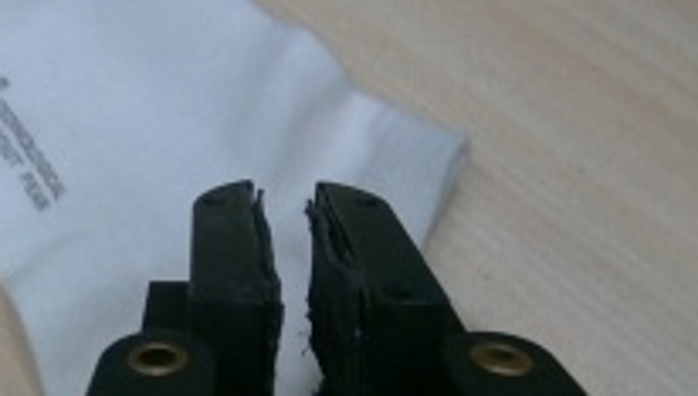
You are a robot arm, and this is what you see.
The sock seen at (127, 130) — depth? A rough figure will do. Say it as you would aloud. Fifteen centimetres
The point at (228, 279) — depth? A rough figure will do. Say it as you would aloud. Seven centimetres
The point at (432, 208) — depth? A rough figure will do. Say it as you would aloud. Fifteen centimetres
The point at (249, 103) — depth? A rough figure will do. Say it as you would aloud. Sixteen centimetres
